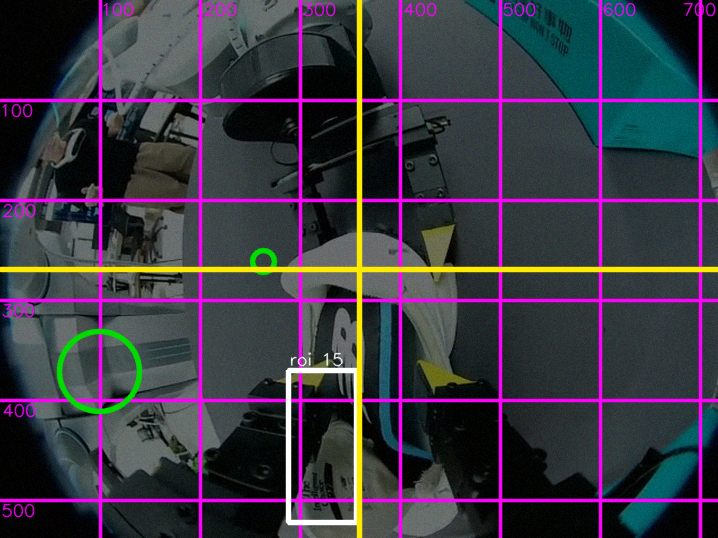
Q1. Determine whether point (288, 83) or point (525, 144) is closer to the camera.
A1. point (288, 83)

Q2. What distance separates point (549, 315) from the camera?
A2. approx. 147 millimetres

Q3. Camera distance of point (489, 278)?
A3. approx. 167 millimetres

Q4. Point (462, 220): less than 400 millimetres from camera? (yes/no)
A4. yes

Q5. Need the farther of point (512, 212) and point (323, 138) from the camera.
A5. point (512, 212)

